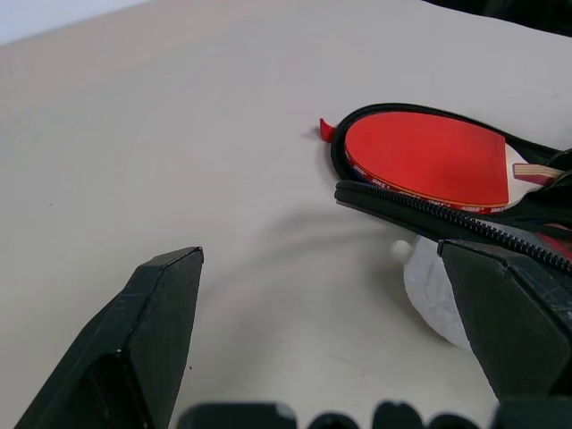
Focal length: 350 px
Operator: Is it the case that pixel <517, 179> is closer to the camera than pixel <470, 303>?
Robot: nope
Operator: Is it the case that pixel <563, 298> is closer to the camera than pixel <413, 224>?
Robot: yep
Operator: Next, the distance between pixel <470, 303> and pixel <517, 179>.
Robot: 25.8 centimetres
